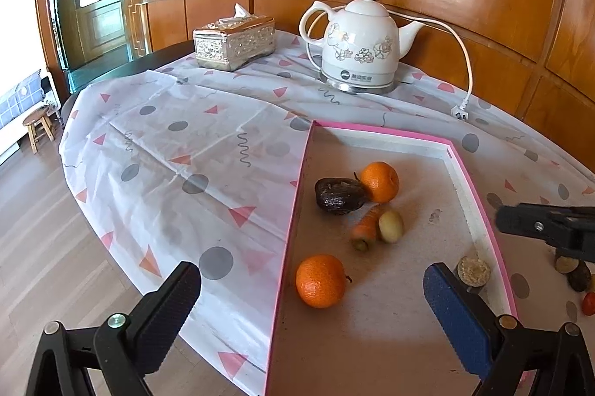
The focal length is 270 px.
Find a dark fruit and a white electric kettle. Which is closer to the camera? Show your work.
Dark fruit: at (339, 196), depth ≈ 23.1 cm
White electric kettle: at (363, 43), depth ≈ 40.6 cm
Comparison: 23.1 < 40.6
Closer to the camera: dark fruit
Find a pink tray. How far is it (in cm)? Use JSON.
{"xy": [377, 352], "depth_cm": 16.1}
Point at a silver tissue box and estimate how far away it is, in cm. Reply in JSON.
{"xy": [225, 43], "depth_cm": 47.5}
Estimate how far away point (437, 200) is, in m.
0.28
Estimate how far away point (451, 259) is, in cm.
22.1
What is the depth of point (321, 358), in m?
0.16
